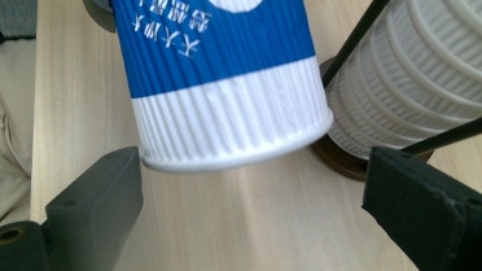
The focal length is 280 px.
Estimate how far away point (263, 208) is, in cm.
20.5
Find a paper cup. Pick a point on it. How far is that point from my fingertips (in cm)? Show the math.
Where the fingertips would meet: at (249, 159), depth ≈ 11.2 cm
Paper cup: at (224, 81), depth ≈ 7.6 cm
Forward = object depth - fingertip depth = 7.6 - 11.2 = -3.6 cm
Right of the fingertips ≈ -1.0 cm
Down from the fingertips ≈ -2.3 cm
Total distance = √(forward² + right² + down²) = √((-3.6)² + (-1.0)² + (-2.3)²) = 4.4 cm
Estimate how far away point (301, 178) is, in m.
0.212
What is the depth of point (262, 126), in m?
0.079
